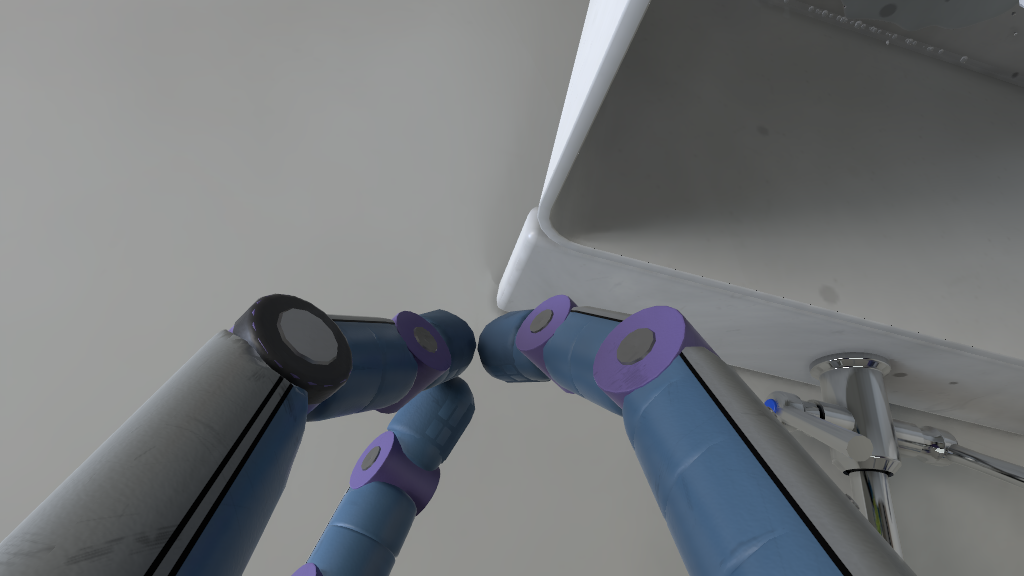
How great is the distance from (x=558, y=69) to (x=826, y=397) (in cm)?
42.4

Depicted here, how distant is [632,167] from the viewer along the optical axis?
1.161ft

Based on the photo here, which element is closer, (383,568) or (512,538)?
(383,568)

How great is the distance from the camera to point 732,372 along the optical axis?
8.5 cm

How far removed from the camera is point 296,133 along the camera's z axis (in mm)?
459

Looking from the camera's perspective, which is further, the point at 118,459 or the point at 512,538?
the point at 512,538

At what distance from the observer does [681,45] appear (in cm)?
41.9

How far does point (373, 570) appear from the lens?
5.25 inches

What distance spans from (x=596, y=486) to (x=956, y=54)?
530 millimetres

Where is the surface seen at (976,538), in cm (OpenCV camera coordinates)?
(38.2, 20.6, 41.8)

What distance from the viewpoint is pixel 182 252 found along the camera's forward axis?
386 millimetres

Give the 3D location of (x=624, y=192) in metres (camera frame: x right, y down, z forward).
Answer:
(0.076, -0.064, 0.343)

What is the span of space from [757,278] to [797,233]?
56mm

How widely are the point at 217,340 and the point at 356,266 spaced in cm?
33.5

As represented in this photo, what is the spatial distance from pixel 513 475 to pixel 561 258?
0.159m

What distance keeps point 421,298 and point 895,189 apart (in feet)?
1.264

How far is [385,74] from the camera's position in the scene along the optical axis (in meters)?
0.515

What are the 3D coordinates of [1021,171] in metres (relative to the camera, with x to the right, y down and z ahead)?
(0.445, -0.102, 0.444)

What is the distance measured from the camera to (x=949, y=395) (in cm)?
42.0

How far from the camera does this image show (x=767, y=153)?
388mm

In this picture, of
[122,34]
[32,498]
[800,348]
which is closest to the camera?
[32,498]

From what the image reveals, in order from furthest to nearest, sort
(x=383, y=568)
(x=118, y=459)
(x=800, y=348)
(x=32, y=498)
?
(x=800, y=348) > (x=32, y=498) > (x=383, y=568) > (x=118, y=459)

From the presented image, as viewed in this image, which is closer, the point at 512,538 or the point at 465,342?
the point at 465,342
